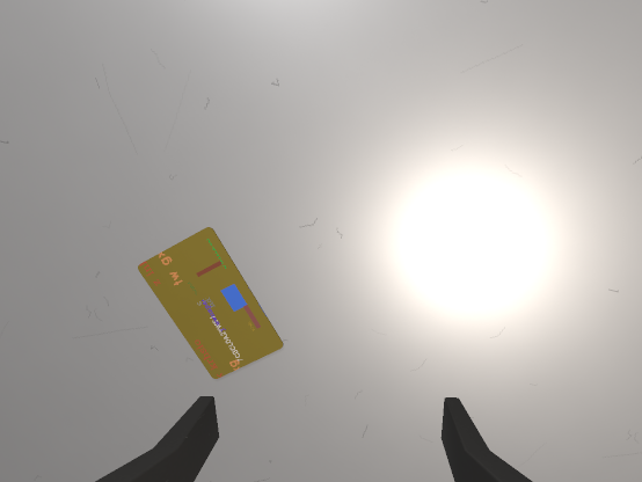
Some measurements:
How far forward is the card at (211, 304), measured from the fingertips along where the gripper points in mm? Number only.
101
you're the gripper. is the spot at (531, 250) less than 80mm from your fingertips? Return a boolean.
false
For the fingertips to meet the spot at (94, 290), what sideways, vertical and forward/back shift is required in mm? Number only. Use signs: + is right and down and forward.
-155, -9, 104
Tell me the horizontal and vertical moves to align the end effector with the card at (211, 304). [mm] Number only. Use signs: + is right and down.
-83, -1
